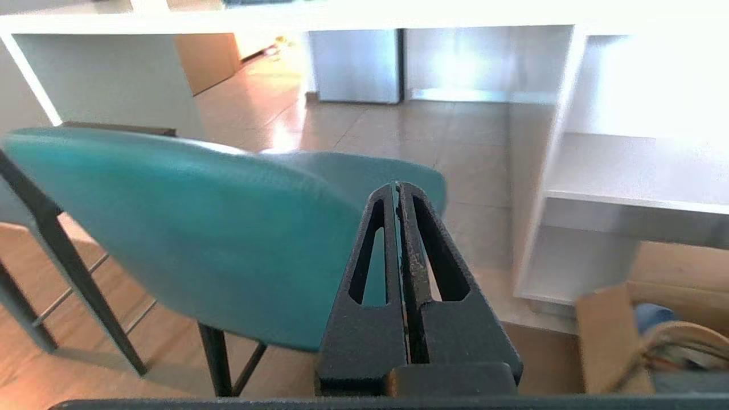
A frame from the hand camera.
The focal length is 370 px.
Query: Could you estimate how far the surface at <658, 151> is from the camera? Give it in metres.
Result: 0.906 meters.
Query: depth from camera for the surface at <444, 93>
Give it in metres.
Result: 2.550 meters.
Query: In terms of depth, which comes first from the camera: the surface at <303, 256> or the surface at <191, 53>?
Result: The surface at <303, 256>.
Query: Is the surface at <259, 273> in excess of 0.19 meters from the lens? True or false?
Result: True.
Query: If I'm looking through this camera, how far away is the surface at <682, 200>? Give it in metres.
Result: 0.741 meters.
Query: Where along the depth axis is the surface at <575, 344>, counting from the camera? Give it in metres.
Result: 1.008 meters.
